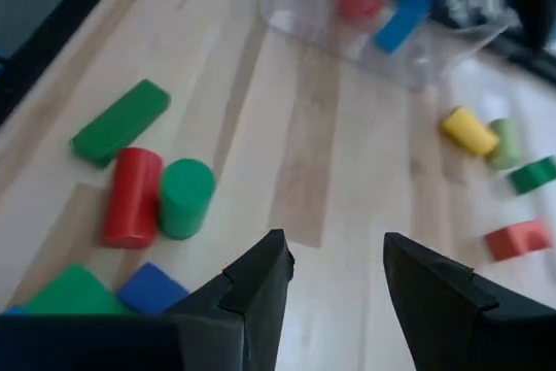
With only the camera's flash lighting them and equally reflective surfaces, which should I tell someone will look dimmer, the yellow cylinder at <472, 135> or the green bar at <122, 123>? the yellow cylinder
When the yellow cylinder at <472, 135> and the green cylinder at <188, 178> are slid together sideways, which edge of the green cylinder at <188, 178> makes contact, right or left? right
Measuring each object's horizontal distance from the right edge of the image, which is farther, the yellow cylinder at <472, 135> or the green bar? the green bar
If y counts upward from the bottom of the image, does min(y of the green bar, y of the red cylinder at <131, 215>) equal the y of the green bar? no
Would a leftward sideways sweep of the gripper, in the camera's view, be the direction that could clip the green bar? yes
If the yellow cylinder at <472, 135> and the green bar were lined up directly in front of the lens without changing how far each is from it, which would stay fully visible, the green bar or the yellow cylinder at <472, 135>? the green bar
